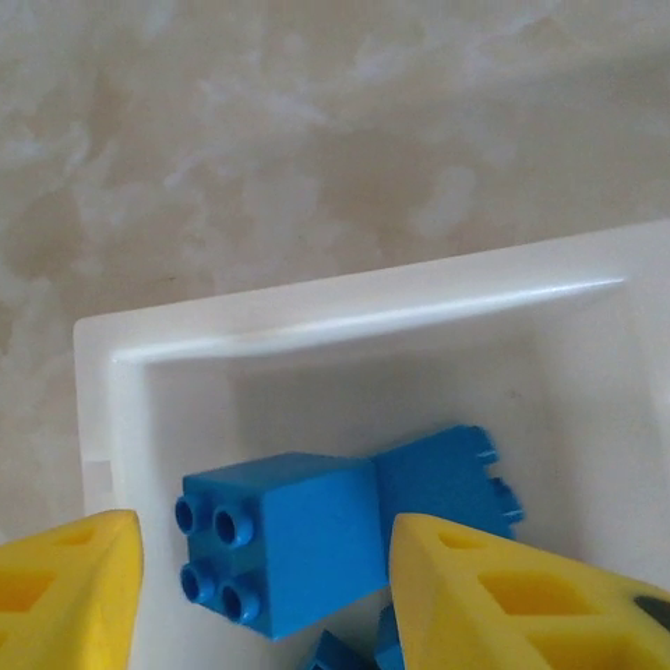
Toward the blue brick at (x=299, y=538), the bin at (x=355, y=310) must move in the image in this vertical direction: down.
Compared with the jaws, the bin at (x=355, y=310) is further to the right in the image.
